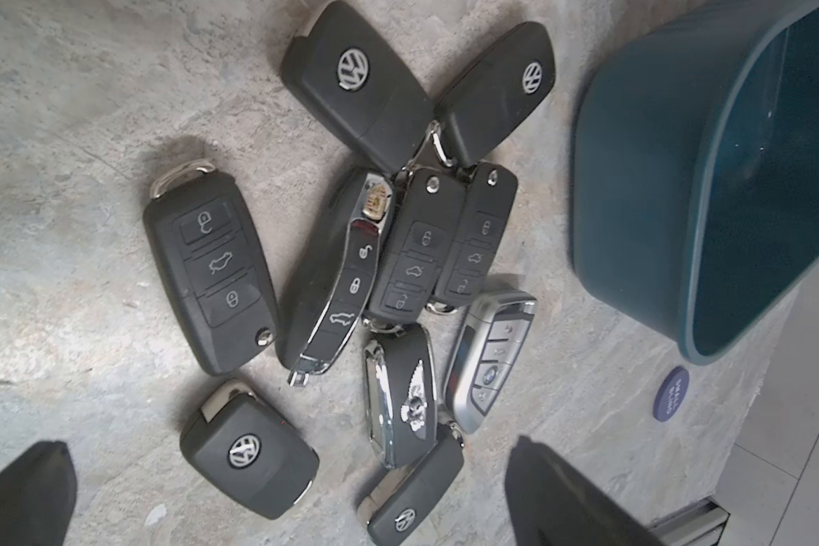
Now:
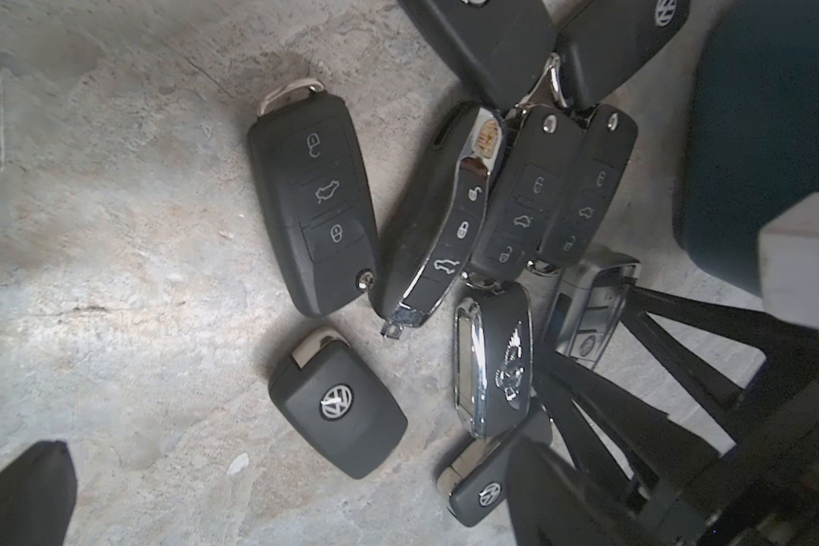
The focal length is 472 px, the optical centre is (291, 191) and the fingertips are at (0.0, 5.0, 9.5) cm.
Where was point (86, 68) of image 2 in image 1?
out of view
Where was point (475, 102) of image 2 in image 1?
[364, 168]
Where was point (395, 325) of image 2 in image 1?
[299, 373]
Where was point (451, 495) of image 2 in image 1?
[369, 523]
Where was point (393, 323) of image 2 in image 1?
[298, 372]
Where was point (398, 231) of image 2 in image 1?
[297, 289]
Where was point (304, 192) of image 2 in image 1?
[198, 265]
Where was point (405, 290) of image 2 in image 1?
[304, 343]
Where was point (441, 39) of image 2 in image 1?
[324, 117]
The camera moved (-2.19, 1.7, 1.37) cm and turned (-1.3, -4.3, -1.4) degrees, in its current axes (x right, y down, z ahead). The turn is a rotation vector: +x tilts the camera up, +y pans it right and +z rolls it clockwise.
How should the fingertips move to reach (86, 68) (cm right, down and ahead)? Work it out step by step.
In image 1: out of view, so can't triangulate
Depth by eye ≈ 11.8 cm
Right of the camera ≈ -5.1 cm
Down from the camera ≈ -2.9 cm
From the fingertips = (right, down, depth) − fingertips = (-5.1, -2.9, 11.8) − (0.0, 5.0, 9.5) = (-5.1, -7.9, 2.3) cm
Is that point where the fingertips would close? no
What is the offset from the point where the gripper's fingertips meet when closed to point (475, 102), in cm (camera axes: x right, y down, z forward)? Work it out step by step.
In image 1: (364, 168)
Lens distortion: small
Corrected for the turn = (364, 168) rotated by (1.3, 4.3, 1.4) degrees = (402, 159)
Parallax in x = 402 − 475 = -73 px
Pixels from centre = 402 − 291 = 111 px
Depth = (focal length × move right − pixels from centre × move ahead) / parallax = (472 × (-2.19) − 111 × 1.37) / (-73) = (-1033.68 − 152.07) / (-73) = -1185.75 / (-73) = 16.2 cm
Right of the camera ≈ 6.4 cm
Down from the camera ≈ -2.8 cm
From the fingertips = (right, down, depth) − fingertips = (6.4, -2.8, 16.2) − (0.0, 5.0, 9.5) = (6.4, -7.8, 6.7) cm
Is that point where the fingertips would close? no
